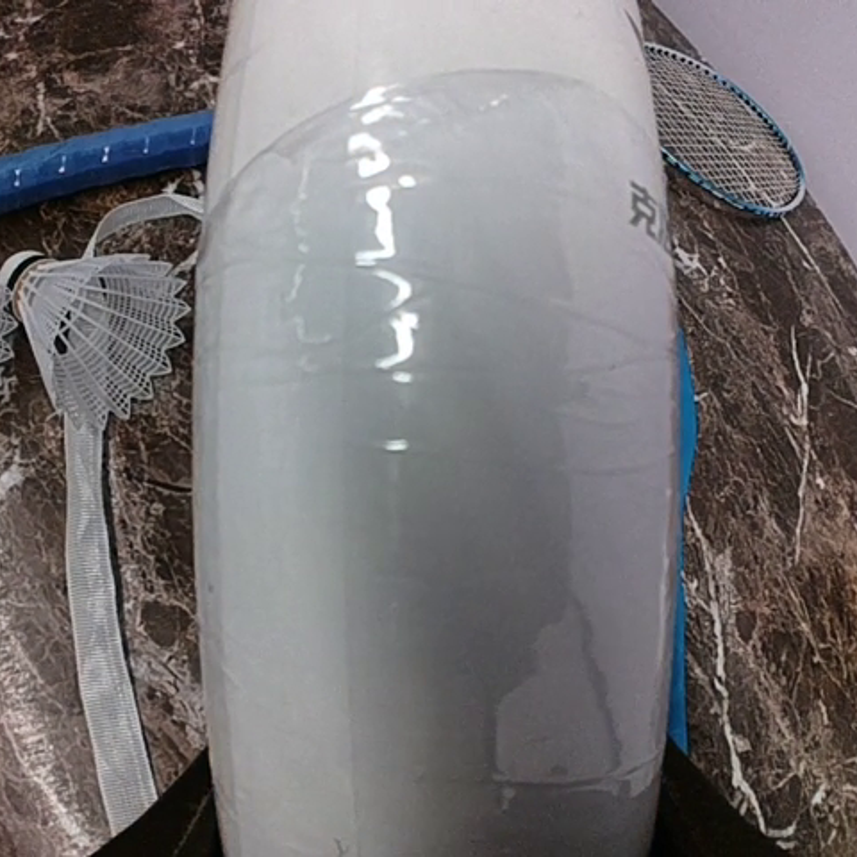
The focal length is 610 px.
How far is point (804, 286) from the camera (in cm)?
39.8
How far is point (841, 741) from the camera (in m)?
0.26
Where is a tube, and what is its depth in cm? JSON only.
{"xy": [438, 356], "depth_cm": 5.1}
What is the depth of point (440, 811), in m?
0.05
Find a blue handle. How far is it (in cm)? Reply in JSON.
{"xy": [13, 183], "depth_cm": 20.3}
